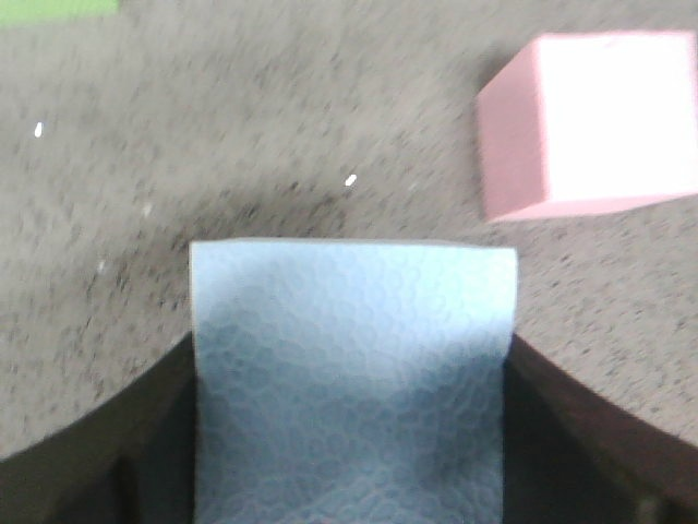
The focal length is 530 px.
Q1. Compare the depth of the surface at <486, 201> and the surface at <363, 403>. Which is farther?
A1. the surface at <486, 201>

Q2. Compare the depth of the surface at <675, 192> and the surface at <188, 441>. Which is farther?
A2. the surface at <675, 192>

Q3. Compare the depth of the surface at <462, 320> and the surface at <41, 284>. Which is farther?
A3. the surface at <41, 284>

